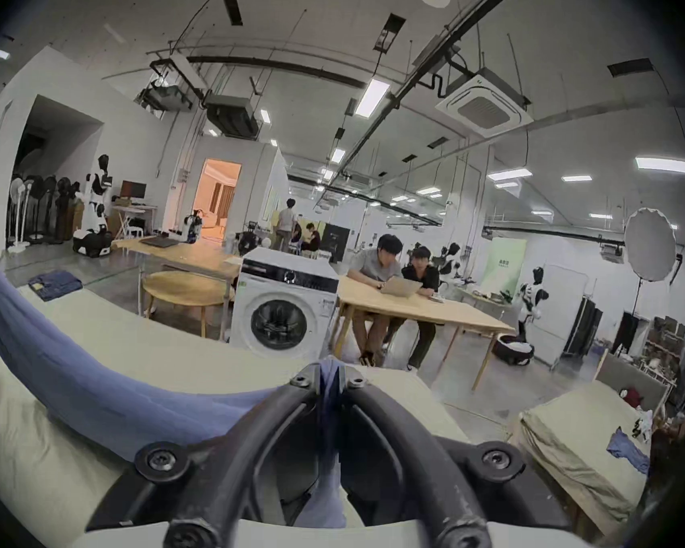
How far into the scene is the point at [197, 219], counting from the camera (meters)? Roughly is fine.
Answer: 2.88 meters
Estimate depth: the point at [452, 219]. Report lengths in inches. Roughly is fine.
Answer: 237 inches
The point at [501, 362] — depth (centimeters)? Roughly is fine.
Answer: 278 centimeters
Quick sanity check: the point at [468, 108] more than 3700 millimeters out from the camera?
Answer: No
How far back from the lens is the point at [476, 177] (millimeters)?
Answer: 5657 millimeters
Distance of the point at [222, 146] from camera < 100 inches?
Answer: No
